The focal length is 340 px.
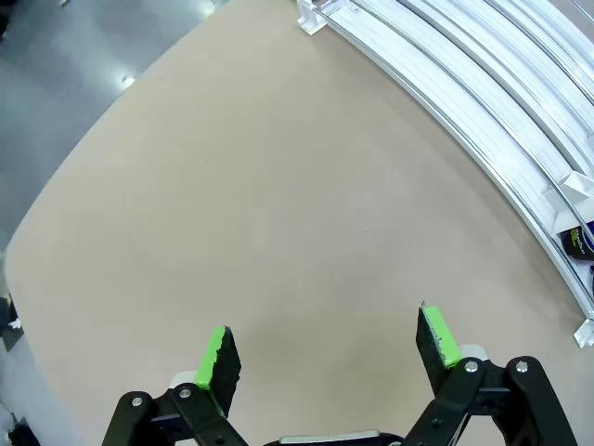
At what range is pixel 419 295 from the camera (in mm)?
230

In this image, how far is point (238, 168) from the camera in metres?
0.269

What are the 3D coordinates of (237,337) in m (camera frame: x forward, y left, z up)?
(0.254, 0.047, -0.087)

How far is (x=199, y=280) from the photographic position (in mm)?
266

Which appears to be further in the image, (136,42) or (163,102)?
(136,42)

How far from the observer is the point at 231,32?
288mm

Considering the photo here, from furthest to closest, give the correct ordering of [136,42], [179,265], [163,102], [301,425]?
[136,42] → [163,102] → [179,265] → [301,425]

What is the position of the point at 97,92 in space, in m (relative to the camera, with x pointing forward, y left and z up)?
(1.452, 1.044, 0.708)

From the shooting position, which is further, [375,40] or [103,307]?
[103,307]

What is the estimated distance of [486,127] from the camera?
0.224 metres

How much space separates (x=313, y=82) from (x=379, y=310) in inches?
7.48

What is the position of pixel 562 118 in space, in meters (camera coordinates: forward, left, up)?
(0.211, -0.227, 0.093)

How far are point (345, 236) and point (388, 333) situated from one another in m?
0.078

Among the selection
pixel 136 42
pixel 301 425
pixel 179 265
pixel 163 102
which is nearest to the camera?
pixel 301 425

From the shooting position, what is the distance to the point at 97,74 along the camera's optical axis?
1.476 m

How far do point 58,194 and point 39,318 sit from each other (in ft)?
0.492

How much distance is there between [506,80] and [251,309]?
0.284 metres

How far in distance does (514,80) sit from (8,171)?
2.490 m

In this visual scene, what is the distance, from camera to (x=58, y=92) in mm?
1548

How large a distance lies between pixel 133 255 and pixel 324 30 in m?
0.269

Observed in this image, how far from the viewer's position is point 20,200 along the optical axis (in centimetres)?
151.7

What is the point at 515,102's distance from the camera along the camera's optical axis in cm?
22.2
